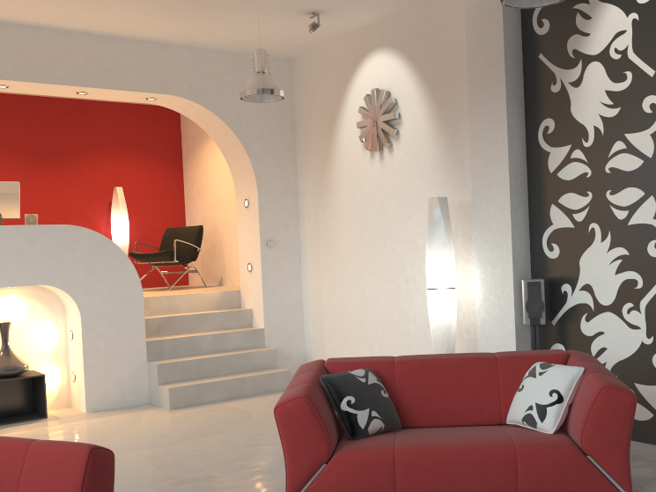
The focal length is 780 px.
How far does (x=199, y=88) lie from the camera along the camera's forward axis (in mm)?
8032

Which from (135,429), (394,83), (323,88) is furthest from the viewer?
(323,88)

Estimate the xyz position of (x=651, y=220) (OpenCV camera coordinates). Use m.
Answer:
(2.12, -0.17, 5.03)

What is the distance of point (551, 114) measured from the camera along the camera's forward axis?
5.69 m

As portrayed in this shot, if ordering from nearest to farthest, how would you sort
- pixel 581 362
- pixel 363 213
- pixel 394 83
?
pixel 581 362, pixel 394 83, pixel 363 213

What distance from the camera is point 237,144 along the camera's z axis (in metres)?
8.35

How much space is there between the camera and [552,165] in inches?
224

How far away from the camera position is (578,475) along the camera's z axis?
369 centimetres

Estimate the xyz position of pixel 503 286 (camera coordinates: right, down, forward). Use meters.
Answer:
(1.33, 0.31, 5.87)

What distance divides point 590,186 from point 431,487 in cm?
267

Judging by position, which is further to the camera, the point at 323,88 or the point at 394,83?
the point at 323,88

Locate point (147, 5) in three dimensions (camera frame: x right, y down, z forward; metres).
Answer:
(-1.50, -2.00, 6.67)

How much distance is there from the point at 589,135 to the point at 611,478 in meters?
2.61

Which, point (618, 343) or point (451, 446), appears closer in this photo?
point (451, 446)

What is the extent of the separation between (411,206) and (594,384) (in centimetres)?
346

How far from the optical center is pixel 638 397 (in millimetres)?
5136

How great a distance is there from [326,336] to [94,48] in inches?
142

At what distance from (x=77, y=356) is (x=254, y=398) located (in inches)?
66.7

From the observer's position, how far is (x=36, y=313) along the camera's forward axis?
7513 mm

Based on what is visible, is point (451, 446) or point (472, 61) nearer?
point (451, 446)

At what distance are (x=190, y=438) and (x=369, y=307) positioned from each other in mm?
2347

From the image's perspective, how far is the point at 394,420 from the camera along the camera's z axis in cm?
426

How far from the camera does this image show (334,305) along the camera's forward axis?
8.13m
